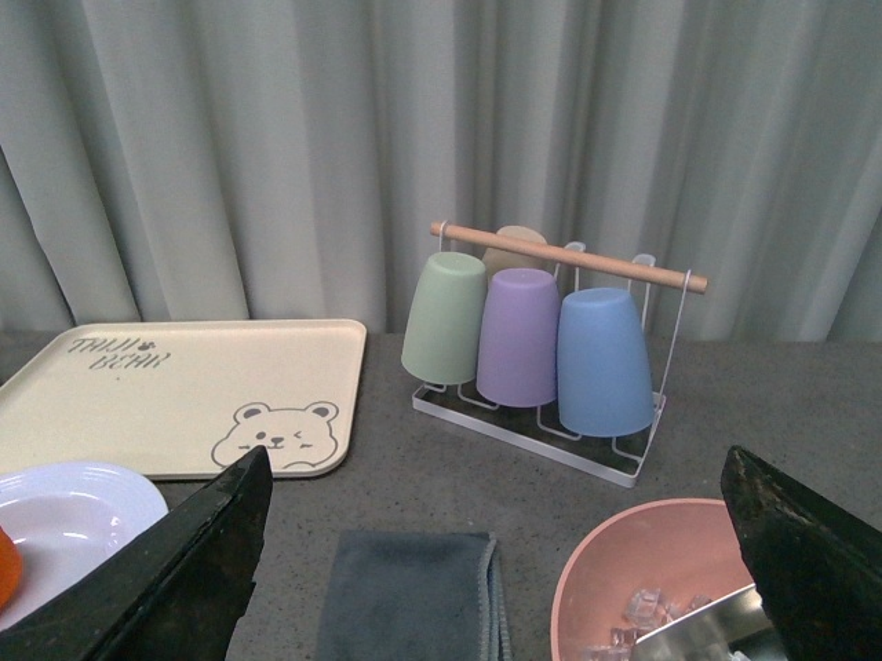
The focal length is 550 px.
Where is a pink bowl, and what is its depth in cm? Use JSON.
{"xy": [675, 547], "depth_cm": 33.9}
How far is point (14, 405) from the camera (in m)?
0.59
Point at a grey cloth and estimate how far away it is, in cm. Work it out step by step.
Pixel: (411, 595)
Edges: (327, 596), (502, 596)
Span in pixels = 502 - 327 = 175 px
Actual span ≈ 12.2 cm
Distance = focal length · actual span / span in pixels = 550 · 12.2 / 175 = 38.3 cm
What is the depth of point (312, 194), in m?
0.62
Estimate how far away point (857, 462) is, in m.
0.51
